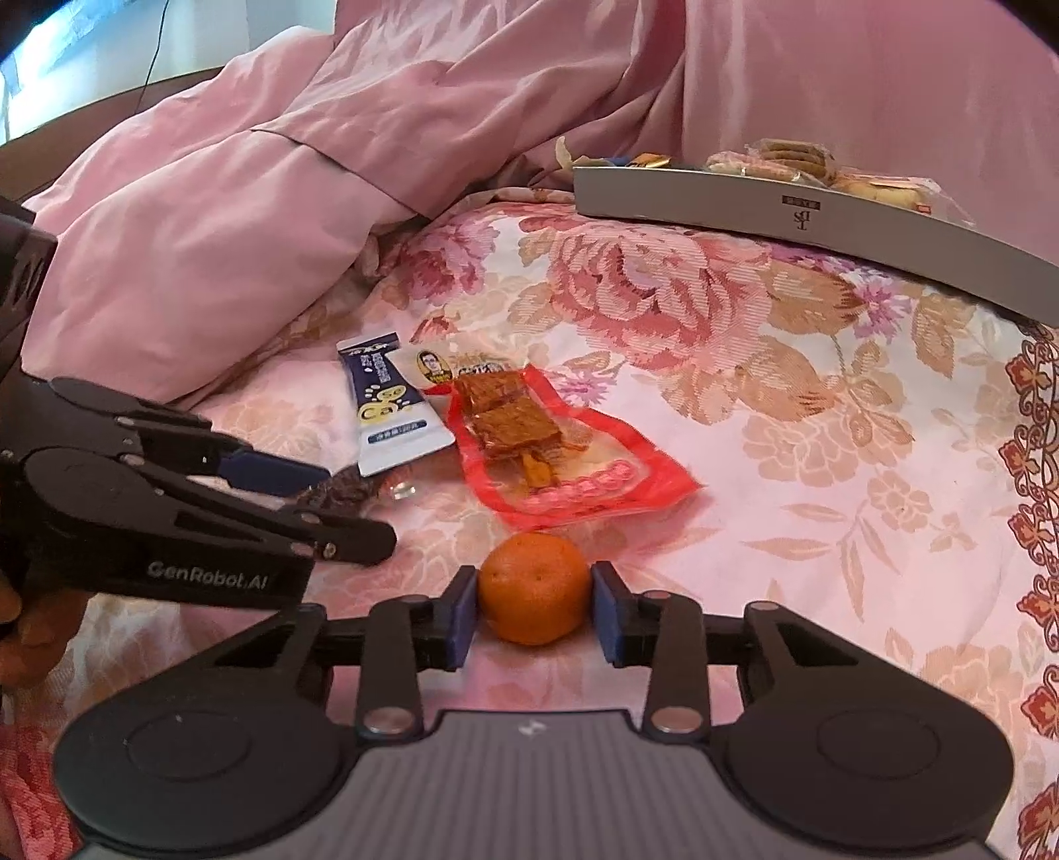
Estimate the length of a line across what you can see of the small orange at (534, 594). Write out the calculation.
Actual size ≈ 3.1 cm
Opposite edges: (534, 532), (534, 645)
Size in pixels = 645 − 532 = 113 px
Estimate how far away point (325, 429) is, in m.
0.24
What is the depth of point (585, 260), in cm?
30.1
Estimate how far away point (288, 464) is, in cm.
18.5
